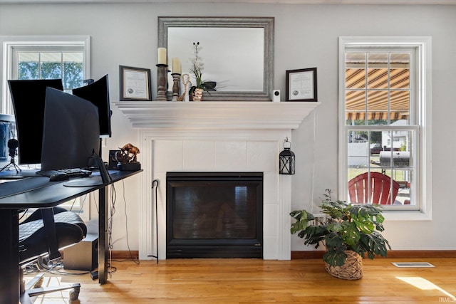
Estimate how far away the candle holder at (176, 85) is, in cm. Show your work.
Opposite edges: (176, 73), (176, 100)
Actual size ≈ 24.9 cm
Size in the image = 100 − 73 = 27 px
Focal length ≈ 240 px
Distance from the camera = focal length × actual size / size in the image = 240 × 24.9 / 27 = 221.3 cm
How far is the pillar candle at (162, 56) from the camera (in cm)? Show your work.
Opposite edges: (162, 47), (162, 64)
Actual size ≈ 15.1 cm
Size in the image = 64 − 47 = 17 px
Distance from the camera = focal length × actual size / size in the image = 240 × 15.1 / 17 = 213.2 cm
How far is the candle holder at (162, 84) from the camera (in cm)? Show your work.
Opposite edges: (161, 63), (161, 101)
Actual size ≈ 34.3 cm
Size in the image = 101 − 63 = 38 px
Distance from the camera = focal length × actual size / size in the image = 240 × 34.3 / 38 = 216.6 cm
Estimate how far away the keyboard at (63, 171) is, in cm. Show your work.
Opposite edges: (36, 173), (92, 171)
Actual size ≈ 38.8 cm
Size in the image = √((92 − 36)² + (173 − 171)²) = 56 px
Distance from the camera = focal length × actual size / size in the image = 240 × 38.8 / 56 = 166.3 cm
